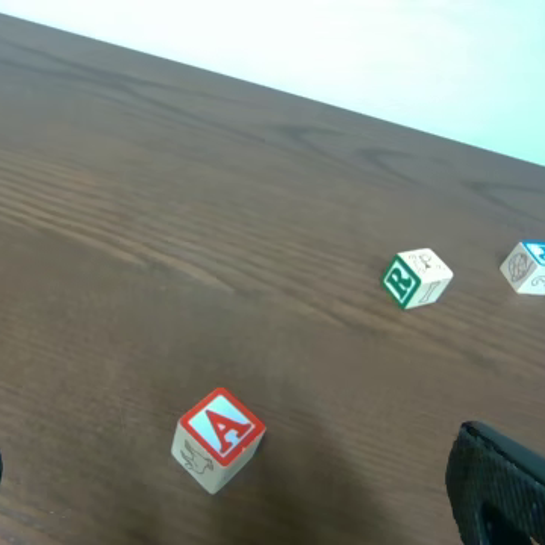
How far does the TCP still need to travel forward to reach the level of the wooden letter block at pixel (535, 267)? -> Something like 25.9 cm.
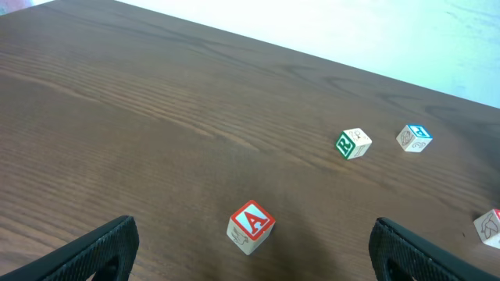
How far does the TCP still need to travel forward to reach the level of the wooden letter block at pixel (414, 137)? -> Something like 25.9 cm.
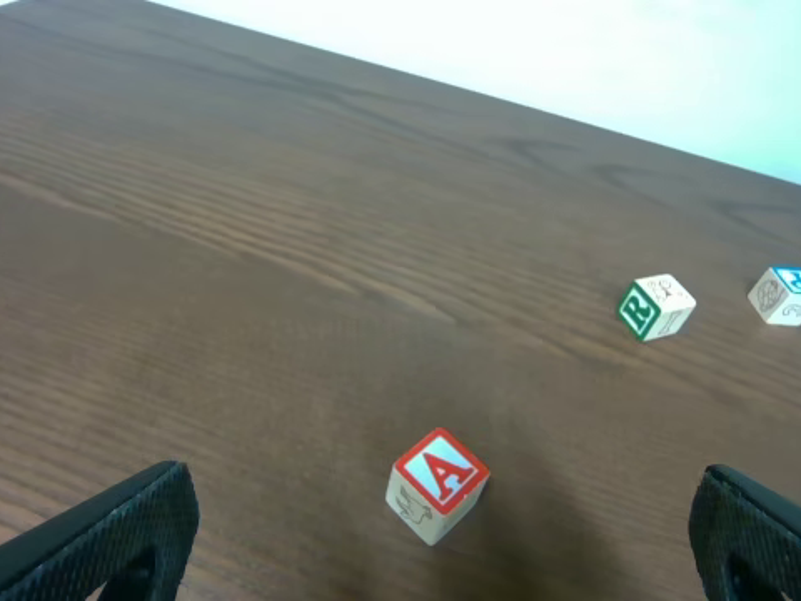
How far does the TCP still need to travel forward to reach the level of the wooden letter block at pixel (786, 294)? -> Something like 25.9 cm.
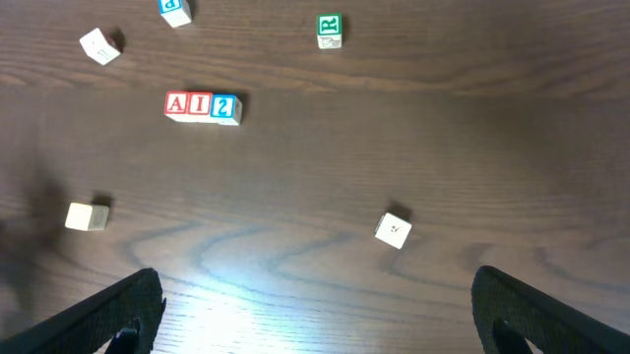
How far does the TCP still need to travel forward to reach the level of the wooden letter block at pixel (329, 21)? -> Something like 36.3 cm.
